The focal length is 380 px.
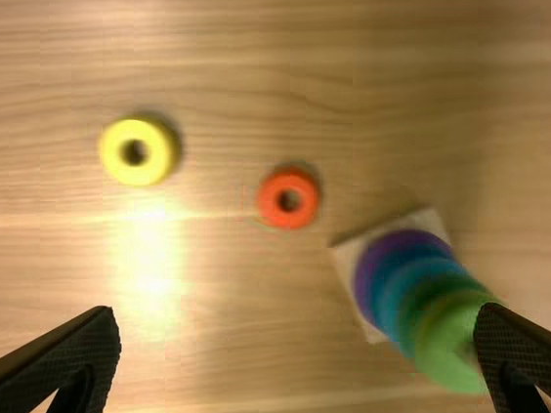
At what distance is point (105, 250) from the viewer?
11.23 inches

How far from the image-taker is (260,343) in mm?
307

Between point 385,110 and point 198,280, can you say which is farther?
point 198,280

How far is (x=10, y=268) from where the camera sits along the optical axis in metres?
0.285

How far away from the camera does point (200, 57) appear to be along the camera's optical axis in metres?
0.260

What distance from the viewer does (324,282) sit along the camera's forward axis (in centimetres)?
29.9

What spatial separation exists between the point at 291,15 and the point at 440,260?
187 millimetres

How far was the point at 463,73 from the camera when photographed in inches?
10.60

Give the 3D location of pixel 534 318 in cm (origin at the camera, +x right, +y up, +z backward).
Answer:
(22.1, -9.6, -31.5)

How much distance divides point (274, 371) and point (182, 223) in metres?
0.142

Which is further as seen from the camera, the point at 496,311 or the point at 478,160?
the point at 478,160

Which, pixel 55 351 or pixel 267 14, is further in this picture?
pixel 267 14

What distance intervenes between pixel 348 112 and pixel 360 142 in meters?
0.023

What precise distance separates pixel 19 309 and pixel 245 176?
0.642 feet

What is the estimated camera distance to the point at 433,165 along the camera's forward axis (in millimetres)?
283

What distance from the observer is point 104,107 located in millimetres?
264

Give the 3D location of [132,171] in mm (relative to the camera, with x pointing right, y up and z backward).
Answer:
(-94, 23, -254)

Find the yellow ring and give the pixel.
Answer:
(137, 174)
